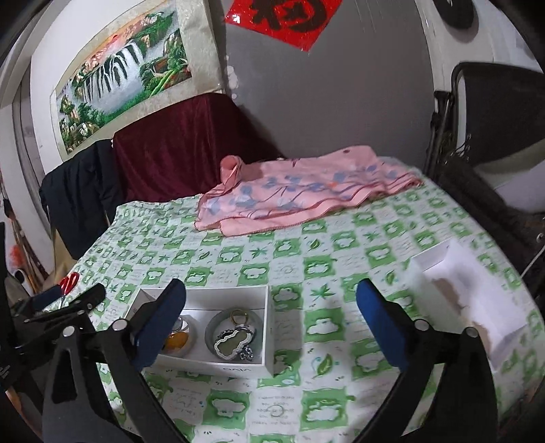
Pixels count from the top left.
Question: Determine whether the spot at pixel (423, 196) is located at a distance greater than 70 centimetres from the camera.
(A) No
(B) Yes
Answer: (A)

Question: Camera distance of the silver-framed pendant at (231, 344)?
(A) 29.3 centimetres
(B) 19.2 centimetres
Answer: (B)

Question: camera to the spot at pixel (230, 85) distance pls
(A) 61.2 centimetres
(B) 34.6 centimetres
Answer: (A)

Question: Tell me if the spot at pixel (343, 171) is beyond 100 centimetres from the camera.
(A) Yes
(B) No
Answer: (B)

Question: does the spot at pixel (290, 259) exceed 70 centimetres in distance from the camera
(A) No
(B) Yes
Answer: (A)

Question: The spot at pixel (267, 272) — depth?
(A) 49.4 centimetres
(B) 29.7 centimetres
(C) 17.9 centimetres
Answer: (B)

Question: Not the pixel distance, the real one: how far is the spot at pixel (266, 43) from the silver-framed pendant at (231, 344)?
(A) 122.8 centimetres
(B) 80.2 centimetres
Answer: (B)

Question: How far away does the spot at pixel (266, 43) sit from the point where this was shot?
(A) 51.4 centimetres
(B) 24.7 centimetres
(C) 11.9 centimetres
(D) 106.7 centimetres
Answer: (A)

